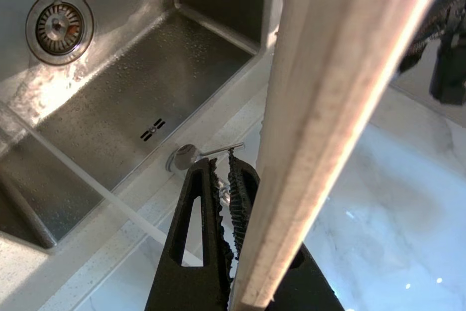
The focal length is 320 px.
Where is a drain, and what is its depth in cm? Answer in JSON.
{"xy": [59, 25], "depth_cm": 49.8}
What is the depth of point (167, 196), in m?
0.591
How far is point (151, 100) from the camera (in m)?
0.579
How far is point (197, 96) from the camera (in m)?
0.574
